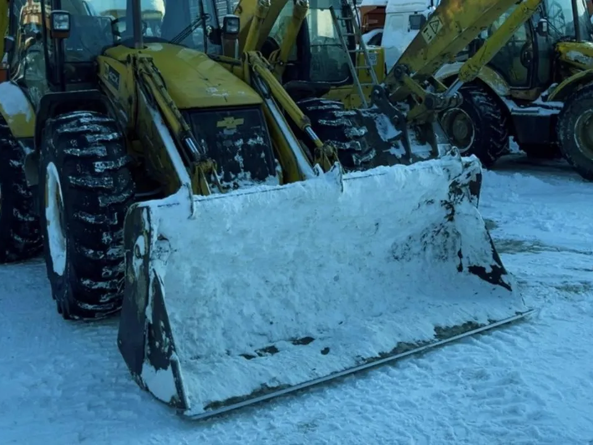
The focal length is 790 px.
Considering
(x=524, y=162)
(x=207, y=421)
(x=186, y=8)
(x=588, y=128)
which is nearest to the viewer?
(x=207, y=421)

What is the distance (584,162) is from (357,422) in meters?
6.52

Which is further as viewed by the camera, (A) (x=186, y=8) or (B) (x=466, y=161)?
(A) (x=186, y=8)

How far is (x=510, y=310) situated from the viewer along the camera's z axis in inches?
178

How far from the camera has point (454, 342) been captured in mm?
4241

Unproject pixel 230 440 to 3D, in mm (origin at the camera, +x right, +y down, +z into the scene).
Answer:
(-278, 923, 3345)

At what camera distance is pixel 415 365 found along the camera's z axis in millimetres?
3994

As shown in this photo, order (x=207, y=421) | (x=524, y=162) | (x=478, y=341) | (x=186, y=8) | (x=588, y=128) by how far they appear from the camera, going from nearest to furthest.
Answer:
(x=207, y=421) < (x=478, y=341) < (x=186, y=8) < (x=588, y=128) < (x=524, y=162)

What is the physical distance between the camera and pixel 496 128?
9972mm

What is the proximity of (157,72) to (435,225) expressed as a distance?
6.18 ft

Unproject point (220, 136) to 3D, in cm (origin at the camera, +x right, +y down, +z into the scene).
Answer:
(-46, -51, 475)

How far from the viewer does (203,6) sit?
5764 mm

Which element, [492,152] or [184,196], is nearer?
[184,196]

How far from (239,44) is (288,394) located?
3834mm

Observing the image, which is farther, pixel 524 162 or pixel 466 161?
pixel 524 162

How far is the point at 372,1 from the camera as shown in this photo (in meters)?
18.4

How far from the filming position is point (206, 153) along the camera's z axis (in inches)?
181

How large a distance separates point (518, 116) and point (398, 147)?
3.66 meters

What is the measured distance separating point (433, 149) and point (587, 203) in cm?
163

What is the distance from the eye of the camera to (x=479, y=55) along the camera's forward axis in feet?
25.7

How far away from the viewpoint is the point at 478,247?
4.69m

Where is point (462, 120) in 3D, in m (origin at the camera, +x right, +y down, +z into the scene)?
(2.22, -1.37, 10.41)

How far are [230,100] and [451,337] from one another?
76.5 inches
